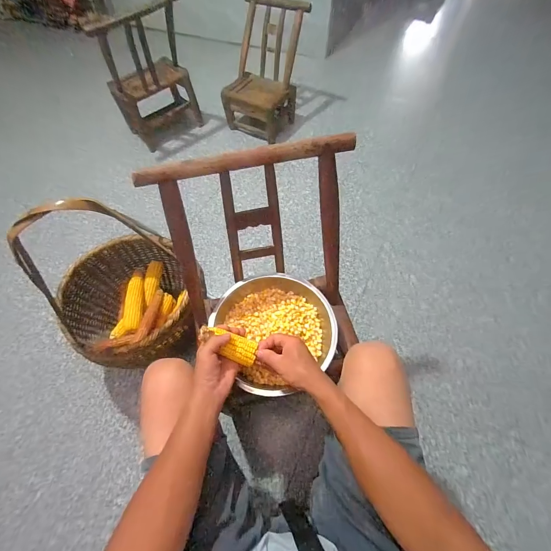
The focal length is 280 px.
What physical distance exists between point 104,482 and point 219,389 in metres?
0.67

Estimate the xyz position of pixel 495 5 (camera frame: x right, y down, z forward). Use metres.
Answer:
(1.139, -1.410, 1.537)

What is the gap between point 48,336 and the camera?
1.02 meters

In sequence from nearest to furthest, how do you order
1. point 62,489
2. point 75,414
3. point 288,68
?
point 62,489, point 75,414, point 288,68

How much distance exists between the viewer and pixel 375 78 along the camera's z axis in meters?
2.04

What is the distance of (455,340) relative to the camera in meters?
0.99

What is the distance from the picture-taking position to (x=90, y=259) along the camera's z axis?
84.7 cm

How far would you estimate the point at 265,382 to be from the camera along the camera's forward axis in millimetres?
611

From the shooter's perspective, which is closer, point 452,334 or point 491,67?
point 452,334

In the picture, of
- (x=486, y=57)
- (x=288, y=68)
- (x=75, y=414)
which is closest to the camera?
(x=75, y=414)

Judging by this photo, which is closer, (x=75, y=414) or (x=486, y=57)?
(x=75, y=414)

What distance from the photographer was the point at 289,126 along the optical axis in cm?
146.4

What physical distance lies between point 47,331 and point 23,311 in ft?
0.47

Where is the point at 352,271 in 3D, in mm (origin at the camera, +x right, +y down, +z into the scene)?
(287, -17, 1098)

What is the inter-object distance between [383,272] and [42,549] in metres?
1.32

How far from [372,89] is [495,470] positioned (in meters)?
2.27

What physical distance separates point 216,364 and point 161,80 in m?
1.36

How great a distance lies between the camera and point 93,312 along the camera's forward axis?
0.90 m

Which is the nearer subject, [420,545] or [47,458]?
[420,545]

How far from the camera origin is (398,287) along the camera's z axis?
1.08 m

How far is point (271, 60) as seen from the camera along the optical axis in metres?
1.29

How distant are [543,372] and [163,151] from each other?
5.763ft

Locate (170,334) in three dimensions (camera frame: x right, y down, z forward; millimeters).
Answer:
(-278, 154, 735)
